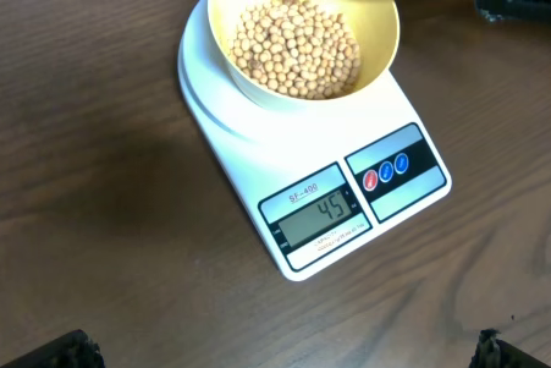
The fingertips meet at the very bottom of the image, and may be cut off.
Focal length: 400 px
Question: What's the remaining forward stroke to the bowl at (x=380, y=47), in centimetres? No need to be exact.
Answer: Around 22 cm forward.

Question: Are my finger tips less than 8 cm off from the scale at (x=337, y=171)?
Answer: No

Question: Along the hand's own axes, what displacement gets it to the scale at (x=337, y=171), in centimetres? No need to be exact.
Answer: Shift 3 cm right, 2 cm down and 20 cm forward.

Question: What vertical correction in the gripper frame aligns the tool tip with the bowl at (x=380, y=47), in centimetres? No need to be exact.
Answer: The up/down offset of the bowl at (x=380, y=47) from the tool axis, in the gripper's frame, is 6 cm up.

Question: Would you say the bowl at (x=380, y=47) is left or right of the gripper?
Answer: Looks like right.

